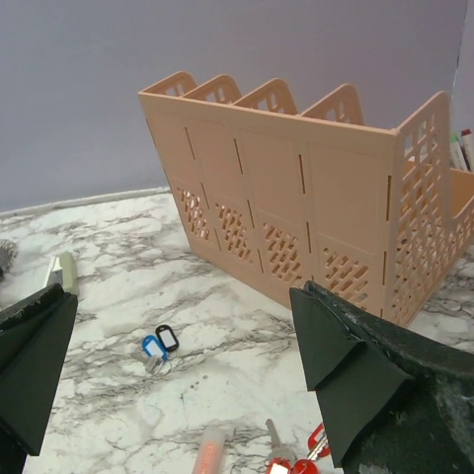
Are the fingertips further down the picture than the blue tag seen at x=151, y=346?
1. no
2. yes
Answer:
1
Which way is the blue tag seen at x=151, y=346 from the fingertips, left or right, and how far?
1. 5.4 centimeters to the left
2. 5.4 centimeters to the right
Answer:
1
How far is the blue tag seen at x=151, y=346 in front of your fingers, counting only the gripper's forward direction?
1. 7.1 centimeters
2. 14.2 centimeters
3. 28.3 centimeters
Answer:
2
